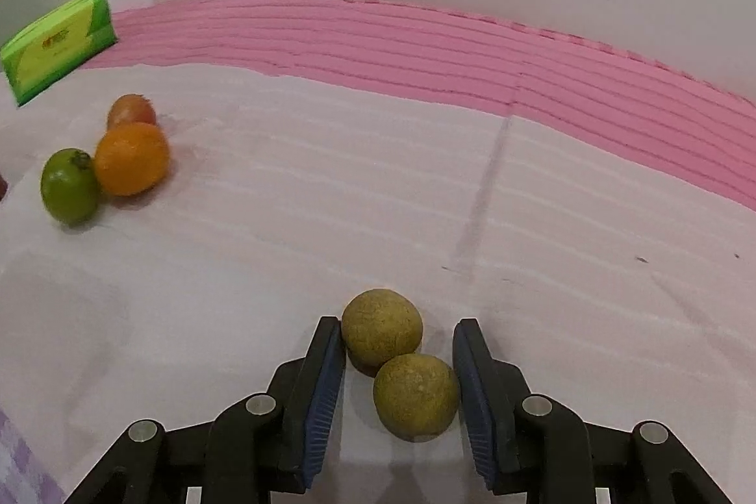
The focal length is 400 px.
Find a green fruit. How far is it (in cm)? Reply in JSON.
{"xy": [382, 326], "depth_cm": 10.9}
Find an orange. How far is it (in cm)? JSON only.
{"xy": [129, 109], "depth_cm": 17.6}
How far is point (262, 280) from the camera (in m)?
0.14
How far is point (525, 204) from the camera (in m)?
0.17
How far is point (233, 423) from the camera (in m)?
0.07
